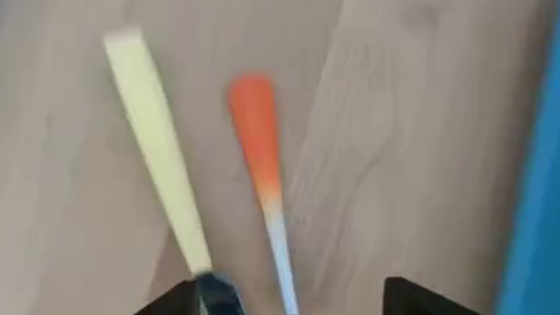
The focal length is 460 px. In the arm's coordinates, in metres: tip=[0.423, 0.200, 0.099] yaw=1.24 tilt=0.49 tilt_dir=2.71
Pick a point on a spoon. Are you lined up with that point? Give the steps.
Spoon: pixel (276, 250)
Where the gripper would land: (258, 288)
Offset right in the image ~ 0.007 m
Offset up in the image ~ 0.016 m
Image right, in the arm's axes = (cos(yaw), sin(yaw)) = (cos(1.24), sin(1.24)) = (0.325, 0.946)
Image up, in the arm's axes = (-sin(yaw), cos(yaw)) = (-0.946, 0.325)
Move = offset right * image right + offset up * image up = 0.007 * (0.325, 0.946) + 0.016 * (-0.946, 0.325) = (-0.013, 0.012) m
New position = tip + move = (0.423, 0.200) + (-0.013, 0.012) = (0.410, 0.212) m
Distance to move = sqrt((-0.013)**2 + 0.012**2) = 0.018 m
Lined up (within 0.02 m)? 0.018 < 0.02, so yes
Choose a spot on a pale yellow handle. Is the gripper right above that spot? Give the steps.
Pale yellow handle: pixel (154, 146)
Where the gripper would land: (258, 288)
Offset right in the image ~ -0.045 m
Offset up in the image ~ 0.061 m
Image right, in the arm's axes = (cos(yaw), sin(yaw)) = (cos(1.24), sin(1.24)) = (0.325, 0.946)
Image up, in the arm's axes = (-sin(yaw), cos(yaw)) = (-0.946, 0.325)
Move = offset right * image right + offset up * image up = -0.045 * (0.325, 0.946) + 0.061 * (-0.946, 0.325) = (-0.072, -0.023) m
New position = tip + move = (0.423, 0.200) + (-0.072, -0.023) = (0.351, 0.177) m
Distance to move = sqrt((-0.072)**2 + (-0.023)**2) = 0.076 m
Lined up (within 0.02 m)? 0.076 >= 0.02, so no
